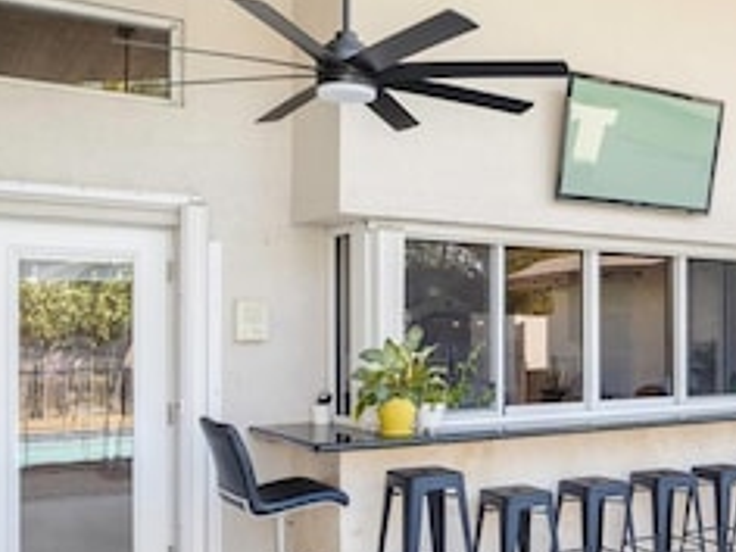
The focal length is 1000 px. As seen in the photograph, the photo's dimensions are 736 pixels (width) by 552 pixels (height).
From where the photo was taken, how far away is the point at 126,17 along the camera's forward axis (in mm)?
5177

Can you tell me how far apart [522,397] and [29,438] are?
8.28 feet

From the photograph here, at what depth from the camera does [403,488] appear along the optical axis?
14.8ft

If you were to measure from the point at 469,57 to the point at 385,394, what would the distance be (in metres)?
1.82

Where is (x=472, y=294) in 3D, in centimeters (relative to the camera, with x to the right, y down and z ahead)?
(60, 11, 549)

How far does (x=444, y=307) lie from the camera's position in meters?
5.42

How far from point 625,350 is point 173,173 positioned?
2.78 m

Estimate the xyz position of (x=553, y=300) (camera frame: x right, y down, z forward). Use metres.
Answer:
(1.10, 0.15, 5.72)

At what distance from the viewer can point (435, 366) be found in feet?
17.7

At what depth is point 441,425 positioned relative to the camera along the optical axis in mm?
5195

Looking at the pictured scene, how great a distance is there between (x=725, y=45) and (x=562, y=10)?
1222 mm

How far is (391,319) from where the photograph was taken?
5.20m

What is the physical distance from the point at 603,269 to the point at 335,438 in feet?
6.72

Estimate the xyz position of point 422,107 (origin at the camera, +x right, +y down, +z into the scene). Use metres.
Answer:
(0.30, -0.85, 5.13)

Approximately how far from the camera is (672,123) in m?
5.69

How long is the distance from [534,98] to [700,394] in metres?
2.24

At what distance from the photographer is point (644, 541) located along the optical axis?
581cm

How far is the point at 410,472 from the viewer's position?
4709mm
